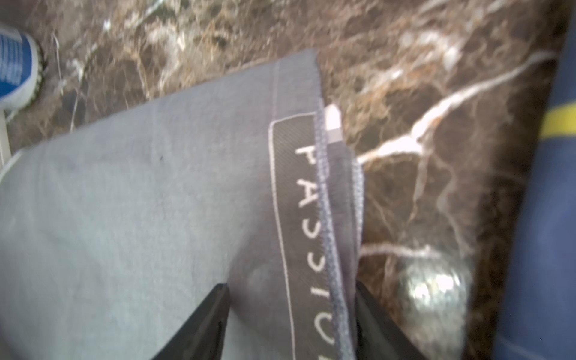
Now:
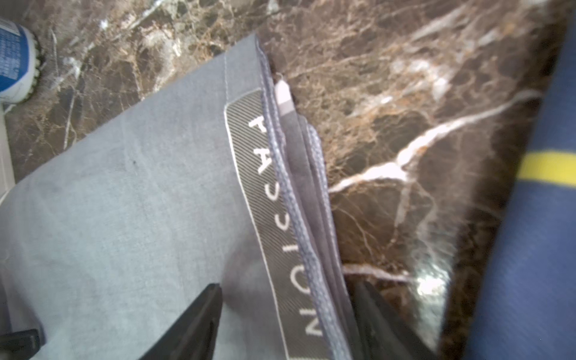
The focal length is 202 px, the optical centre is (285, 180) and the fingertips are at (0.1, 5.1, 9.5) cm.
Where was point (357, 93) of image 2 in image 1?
[367, 70]
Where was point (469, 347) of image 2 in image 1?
[502, 321]
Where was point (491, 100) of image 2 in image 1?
[504, 64]
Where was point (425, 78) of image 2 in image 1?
[436, 49]
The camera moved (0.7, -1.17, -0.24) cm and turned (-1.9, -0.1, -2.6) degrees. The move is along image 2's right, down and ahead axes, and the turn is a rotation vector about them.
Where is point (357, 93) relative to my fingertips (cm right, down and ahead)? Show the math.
In image 1: (367, 70)
Lens distortion: small
Without the rotation = (367, 70) rotated by (1.9, 0.1, 2.6) degrees = (374, 65)
Shift in y = 65 - 93 = -28 px
Pixels from centre = 65 - 180 = -115 px
Depth = (focal length * move down - pixels from centre * move ahead) / shift = (202 * (-1.17) - (-115) * (-0.24)) / (-28) = (-236.34 - 27.6) / (-28) = -263.94 / (-28) = 9.4 cm
Right of the camera ≈ 3.4 cm
Down from the camera ≈ -3.8 cm
Offset = (right, down, depth) - fingertips = (3.4, -3.8, 9.4) - (0.1, 5.1, 9.5) = (3.3, -8.9, -0.1) cm
Would closing now pinch that exact spot? no
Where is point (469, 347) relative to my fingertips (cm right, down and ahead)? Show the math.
In image 1: (502, 321)
Lens distortion: small, but non-square pixels can throw off triangulation
Estimated depth ≈ 7.7 cm
Right of the camera ≈ 7.0 cm
Down from the camera ≈ 5.9 cm
Offset = (right, down, depth) - fingertips = (7.0, 5.9, 7.7) - (0.1, 5.1, 9.5) = (6.9, 0.8, -1.8) cm
Would closing now pinch that exact spot? no
